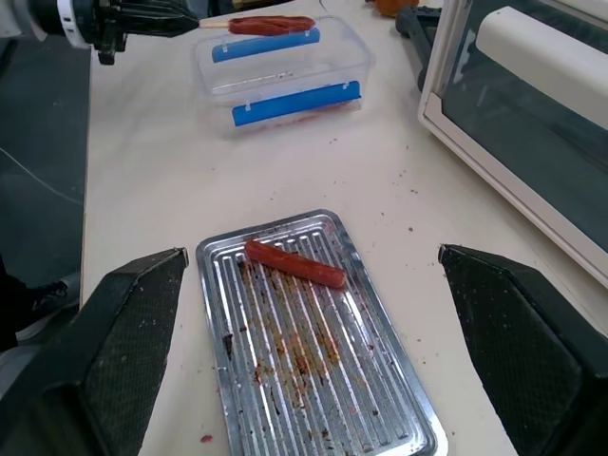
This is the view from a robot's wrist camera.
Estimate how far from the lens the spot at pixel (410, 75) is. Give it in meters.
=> Roughly 0.517 meters
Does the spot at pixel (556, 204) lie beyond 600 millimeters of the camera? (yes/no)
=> No
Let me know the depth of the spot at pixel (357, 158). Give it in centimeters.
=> Roughly 42.1 centimeters
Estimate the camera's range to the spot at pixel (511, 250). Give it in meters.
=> Roughly 0.338 meters
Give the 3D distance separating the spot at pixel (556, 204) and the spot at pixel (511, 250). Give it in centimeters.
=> Roughly 5.3 centimeters
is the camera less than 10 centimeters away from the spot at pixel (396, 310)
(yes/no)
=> No
